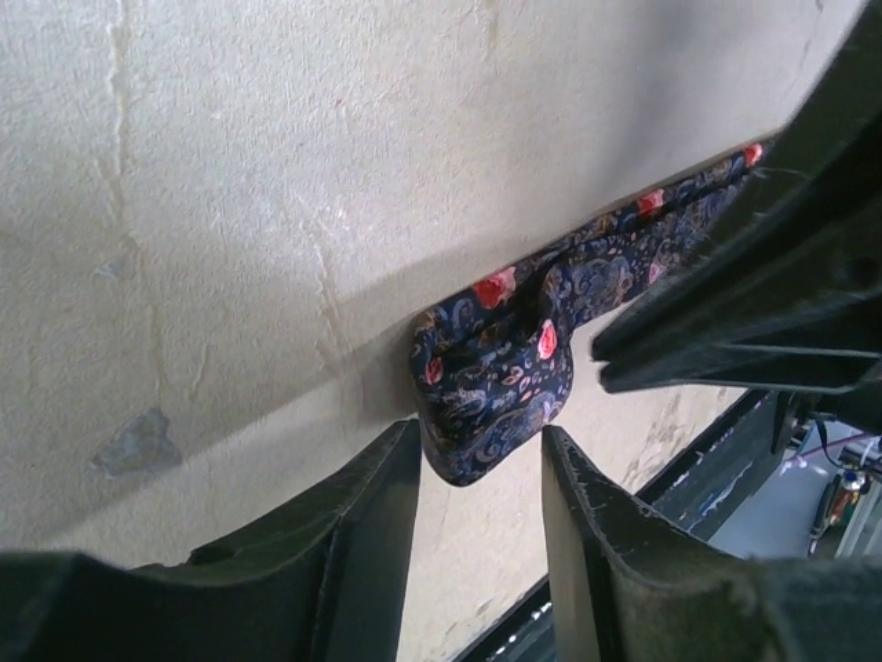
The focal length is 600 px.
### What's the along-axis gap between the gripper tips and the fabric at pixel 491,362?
0.018 meters.

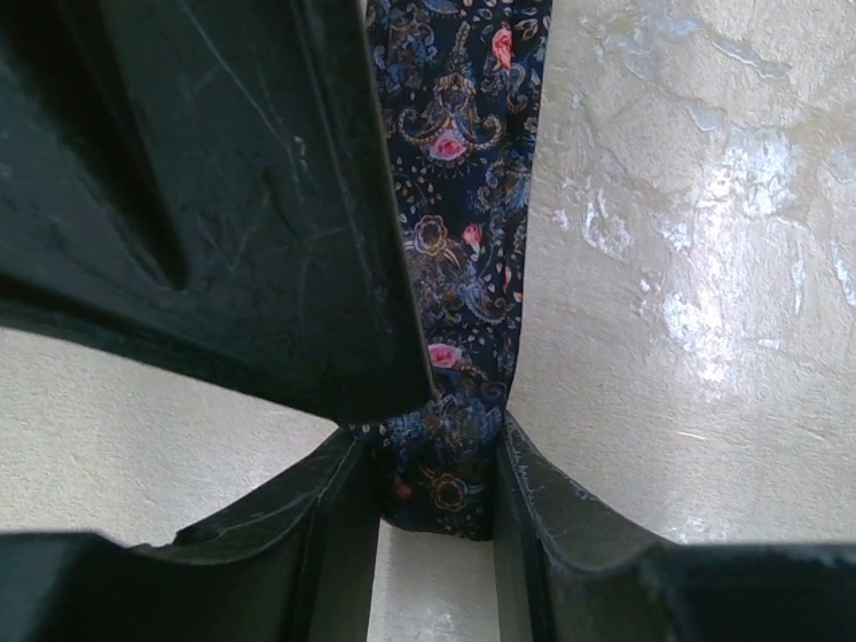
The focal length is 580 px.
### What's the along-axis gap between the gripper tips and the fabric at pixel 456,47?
0.074 meters.

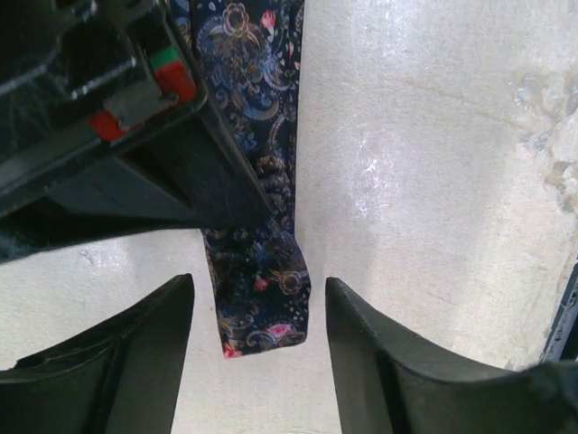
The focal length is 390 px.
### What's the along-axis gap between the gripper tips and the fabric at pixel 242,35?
0.053 meters.

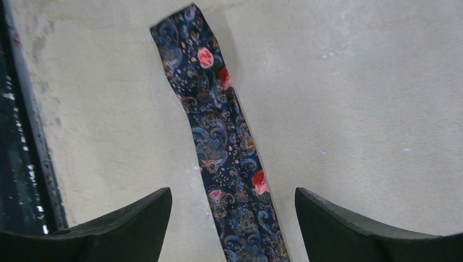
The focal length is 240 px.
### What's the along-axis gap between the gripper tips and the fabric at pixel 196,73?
0.061 meters.

